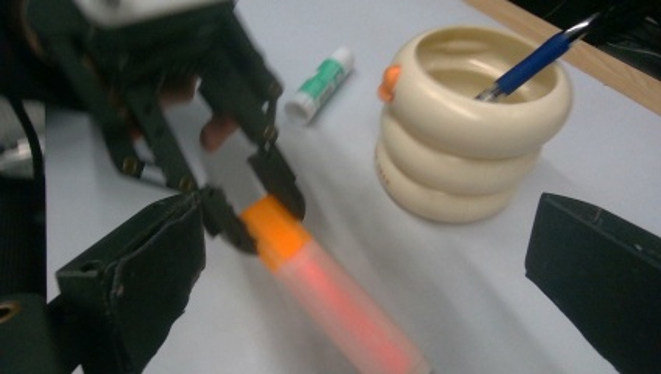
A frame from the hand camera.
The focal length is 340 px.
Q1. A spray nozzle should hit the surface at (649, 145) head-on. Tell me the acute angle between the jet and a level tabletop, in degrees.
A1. 90

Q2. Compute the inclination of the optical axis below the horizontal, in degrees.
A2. 52

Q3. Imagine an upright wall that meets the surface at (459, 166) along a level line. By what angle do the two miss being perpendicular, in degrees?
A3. 68

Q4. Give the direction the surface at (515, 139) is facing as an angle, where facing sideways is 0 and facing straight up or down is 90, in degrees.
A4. 10

